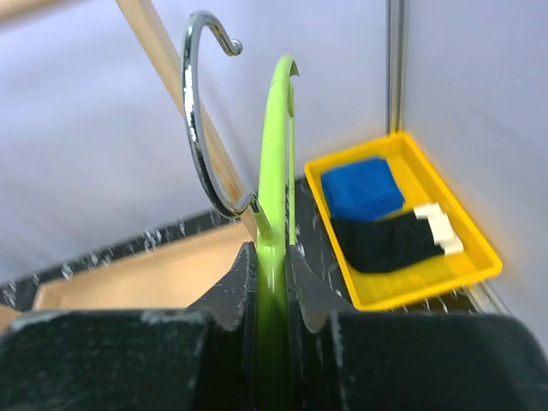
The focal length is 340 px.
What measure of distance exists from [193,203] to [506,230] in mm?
644

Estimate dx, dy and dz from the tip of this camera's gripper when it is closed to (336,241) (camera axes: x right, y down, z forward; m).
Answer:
(0.113, 0.042, 0.487)

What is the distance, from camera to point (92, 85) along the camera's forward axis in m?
0.553

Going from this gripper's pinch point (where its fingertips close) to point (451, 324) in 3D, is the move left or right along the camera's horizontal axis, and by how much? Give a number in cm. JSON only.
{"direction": "right", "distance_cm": 1.9}

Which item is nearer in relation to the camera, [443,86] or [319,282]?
[319,282]

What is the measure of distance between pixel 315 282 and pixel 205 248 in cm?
69.0

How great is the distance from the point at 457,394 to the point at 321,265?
2.187 feet

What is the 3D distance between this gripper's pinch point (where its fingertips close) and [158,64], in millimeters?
248

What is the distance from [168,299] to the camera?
71.6cm

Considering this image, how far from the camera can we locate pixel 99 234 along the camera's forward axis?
2.708ft

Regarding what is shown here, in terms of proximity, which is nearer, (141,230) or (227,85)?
(227,85)

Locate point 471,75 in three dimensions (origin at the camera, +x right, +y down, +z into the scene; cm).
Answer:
(28.0, -19.3, 47.9)

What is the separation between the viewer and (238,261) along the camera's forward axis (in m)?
0.120

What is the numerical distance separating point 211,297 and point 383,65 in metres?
0.690

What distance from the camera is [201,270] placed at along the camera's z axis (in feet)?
2.431

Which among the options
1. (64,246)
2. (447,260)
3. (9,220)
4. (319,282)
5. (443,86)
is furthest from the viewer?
(64,246)

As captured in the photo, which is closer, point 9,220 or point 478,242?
point 478,242

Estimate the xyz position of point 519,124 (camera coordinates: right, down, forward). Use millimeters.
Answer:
(308, -108, 422)

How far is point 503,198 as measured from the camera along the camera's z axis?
503mm

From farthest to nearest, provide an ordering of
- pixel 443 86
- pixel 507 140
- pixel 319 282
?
pixel 443 86
pixel 507 140
pixel 319 282

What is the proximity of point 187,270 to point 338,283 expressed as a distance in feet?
1.097

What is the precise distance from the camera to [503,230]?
1.742 feet

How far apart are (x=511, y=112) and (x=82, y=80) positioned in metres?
0.640

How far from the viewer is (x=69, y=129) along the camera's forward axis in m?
0.601

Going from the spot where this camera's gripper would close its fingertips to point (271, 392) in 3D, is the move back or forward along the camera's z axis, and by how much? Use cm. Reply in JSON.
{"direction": "back", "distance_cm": 5.6}

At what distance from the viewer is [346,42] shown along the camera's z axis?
0.609 meters

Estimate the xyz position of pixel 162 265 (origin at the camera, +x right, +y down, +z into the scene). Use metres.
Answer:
(-0.266, 0.131, 0.772)
